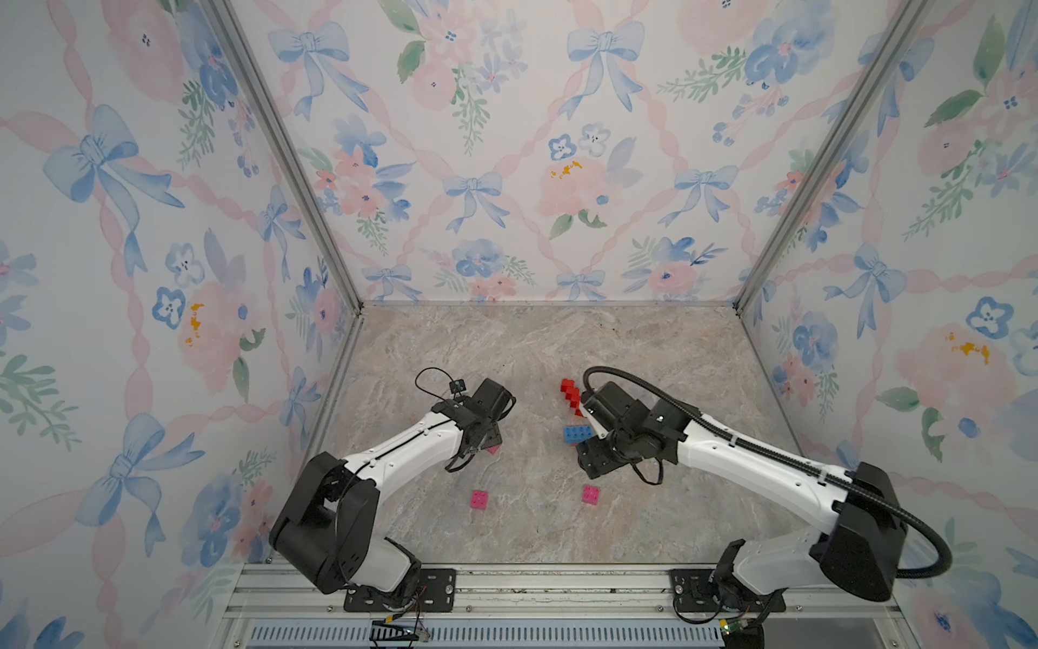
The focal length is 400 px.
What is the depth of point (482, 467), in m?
0.914
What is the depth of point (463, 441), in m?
0.620
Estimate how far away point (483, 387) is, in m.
0.716
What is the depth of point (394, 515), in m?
0.850
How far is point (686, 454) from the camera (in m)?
0.534
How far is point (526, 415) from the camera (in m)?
0.989
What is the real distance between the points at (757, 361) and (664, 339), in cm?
27.8
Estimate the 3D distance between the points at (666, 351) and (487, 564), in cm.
71.0
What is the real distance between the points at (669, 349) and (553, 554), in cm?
62.5
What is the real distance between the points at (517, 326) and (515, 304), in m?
0.097
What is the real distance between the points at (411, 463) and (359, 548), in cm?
10.6
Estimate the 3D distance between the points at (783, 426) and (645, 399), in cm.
34.2
